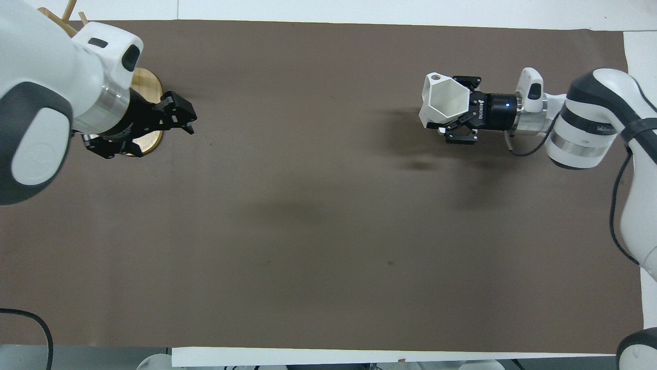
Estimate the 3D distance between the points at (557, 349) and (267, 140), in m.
0.848
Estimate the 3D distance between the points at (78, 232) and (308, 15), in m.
0.775
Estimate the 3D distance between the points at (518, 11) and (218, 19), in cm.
76.3
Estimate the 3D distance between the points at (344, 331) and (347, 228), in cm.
23.8
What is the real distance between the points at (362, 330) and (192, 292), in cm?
41.1
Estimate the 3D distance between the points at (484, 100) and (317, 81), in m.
0.391
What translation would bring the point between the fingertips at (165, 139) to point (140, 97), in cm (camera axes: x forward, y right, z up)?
-12.4, 2.7, 3.9
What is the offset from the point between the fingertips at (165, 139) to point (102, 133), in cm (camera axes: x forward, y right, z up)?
-15.8, -0.2, -1.3
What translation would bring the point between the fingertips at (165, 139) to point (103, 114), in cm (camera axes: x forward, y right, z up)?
-19.7, 2.5, 0.2
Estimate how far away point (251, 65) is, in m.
0.879
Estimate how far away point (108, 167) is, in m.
0.852
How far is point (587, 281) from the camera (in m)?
0.840
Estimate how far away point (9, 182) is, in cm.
28.6
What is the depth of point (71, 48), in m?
0.310
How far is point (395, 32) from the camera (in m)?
0.883
